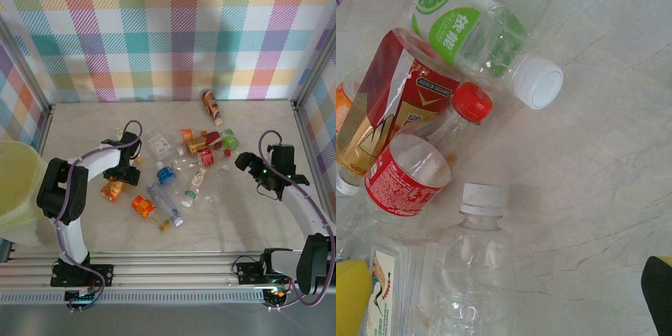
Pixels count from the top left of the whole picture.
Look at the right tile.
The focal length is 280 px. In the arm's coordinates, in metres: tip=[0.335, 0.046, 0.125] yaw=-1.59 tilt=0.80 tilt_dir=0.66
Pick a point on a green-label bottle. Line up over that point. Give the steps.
Green-label bottle: at (477, 36)
Spot straight below the gripper: (596, 238)
Offset right in the picture ≈ -0.059 m
Offset up in the picture ≈ 0.141 m
Picture right, in the arm's axes = (cos(yaw), sin(yaw)) = (cos(-1.59), sin(-1.59)) = (-0.019, -1.000)
Picture up, in the arm's axes = (-sin(yaw), cos(yaw)) = (1.000, -0.019)
Move = offset right * picture right + offset up * picture up = -0.059 * (-0.019, -1.000) + 0.141 * (1.000, -0.019) = (0.142, 0.056) m
New position = tip + move = (0.335, 0.046) + (0.142, 0.056) = (0.477, 0.102) m
Distance to move = sqrt(0.142^2 + 0.056^2) = 0.153 m
Already lined up (within 0.02 m)? 0.153 >= 0.02, so no
